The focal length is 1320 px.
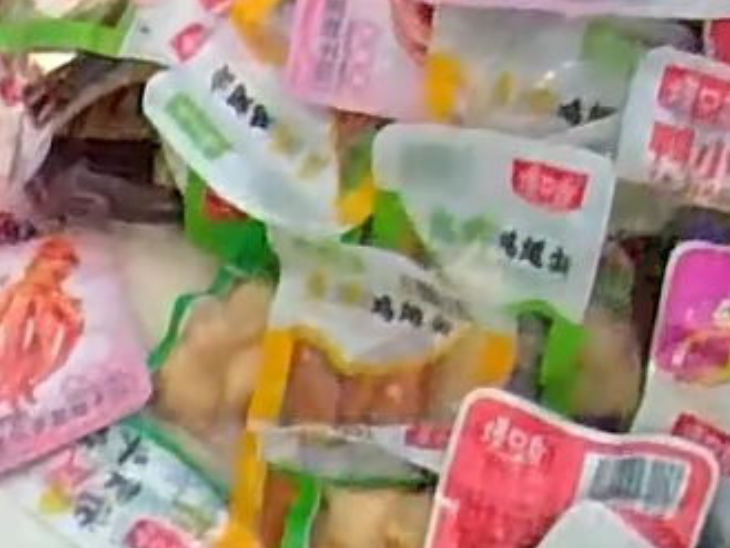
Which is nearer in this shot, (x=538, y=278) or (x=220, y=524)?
(x=538, y=278)

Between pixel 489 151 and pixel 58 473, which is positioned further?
pixel 58 473

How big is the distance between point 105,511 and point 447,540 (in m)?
0.135

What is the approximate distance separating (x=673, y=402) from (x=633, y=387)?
0.044ft

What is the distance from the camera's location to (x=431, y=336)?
42.9 cm

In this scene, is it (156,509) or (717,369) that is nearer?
(717,369)

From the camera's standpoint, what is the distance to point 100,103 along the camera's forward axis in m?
0.530

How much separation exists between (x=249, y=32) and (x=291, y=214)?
68mm

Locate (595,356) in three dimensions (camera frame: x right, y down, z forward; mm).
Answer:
(71, 25, 409)

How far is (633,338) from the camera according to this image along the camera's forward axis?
40.5 cm

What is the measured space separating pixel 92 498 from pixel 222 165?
12.7cm

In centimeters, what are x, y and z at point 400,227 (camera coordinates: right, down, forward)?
(1.2, -1.6, 44.1)

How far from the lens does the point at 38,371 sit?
486 millimetres

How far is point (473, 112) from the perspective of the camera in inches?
17.06

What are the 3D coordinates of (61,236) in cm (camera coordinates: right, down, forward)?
(-12.1, -1.5, 52.6)

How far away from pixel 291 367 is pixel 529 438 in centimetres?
9.2

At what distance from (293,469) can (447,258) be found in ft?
0.277

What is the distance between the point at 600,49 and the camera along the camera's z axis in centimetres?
41.6

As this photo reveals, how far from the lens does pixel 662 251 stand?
1.313ft

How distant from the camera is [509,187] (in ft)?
1.381

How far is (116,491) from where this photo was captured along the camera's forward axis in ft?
1.534
